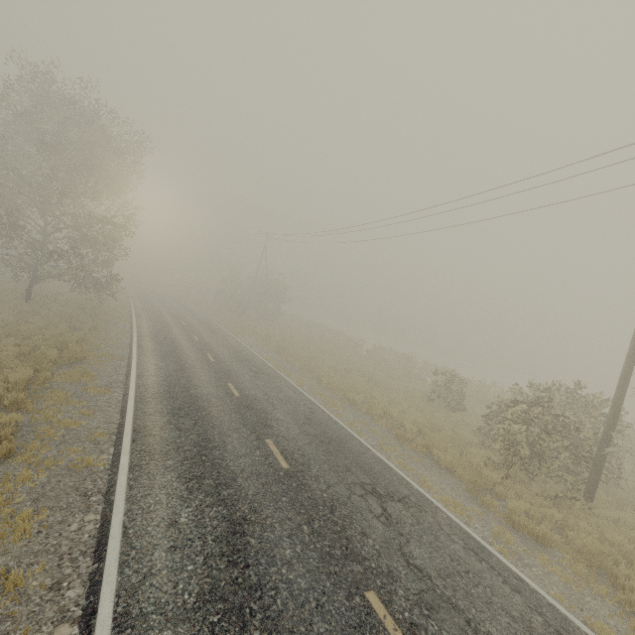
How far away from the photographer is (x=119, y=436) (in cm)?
821

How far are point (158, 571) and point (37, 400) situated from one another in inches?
295

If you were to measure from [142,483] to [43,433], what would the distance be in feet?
11.2

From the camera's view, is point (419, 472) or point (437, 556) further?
point (419, 472)

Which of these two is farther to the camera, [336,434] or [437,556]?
[336,434]

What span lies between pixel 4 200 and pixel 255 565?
2834cm

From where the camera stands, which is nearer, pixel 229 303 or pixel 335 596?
pixel 335 596

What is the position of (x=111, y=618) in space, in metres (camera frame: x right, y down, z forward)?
(-2.60, 3.80, 4.01)

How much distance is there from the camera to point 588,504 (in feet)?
32.2

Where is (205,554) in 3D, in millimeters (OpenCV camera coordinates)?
(-1814, 3846, 5160)

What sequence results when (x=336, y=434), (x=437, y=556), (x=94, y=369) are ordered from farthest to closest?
(x=94, y=369), (x=336, y=434), (x=437, y=556)

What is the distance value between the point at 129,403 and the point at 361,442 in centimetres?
774

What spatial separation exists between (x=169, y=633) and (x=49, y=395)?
8.72m

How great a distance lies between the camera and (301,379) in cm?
1822

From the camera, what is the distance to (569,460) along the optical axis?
10.4m

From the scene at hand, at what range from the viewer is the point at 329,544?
5898mm

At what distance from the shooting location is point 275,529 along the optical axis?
5.98 meters

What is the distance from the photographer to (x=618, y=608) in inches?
249

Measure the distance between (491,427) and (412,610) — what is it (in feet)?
35.7

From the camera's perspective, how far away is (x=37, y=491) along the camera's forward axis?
5.95 metres

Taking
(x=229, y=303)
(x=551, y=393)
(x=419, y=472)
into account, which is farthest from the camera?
(x=229, y=303)

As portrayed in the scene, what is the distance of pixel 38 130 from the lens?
57.2 feet

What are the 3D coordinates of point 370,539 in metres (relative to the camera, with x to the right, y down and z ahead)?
(1.05, 4.39, 6.28)
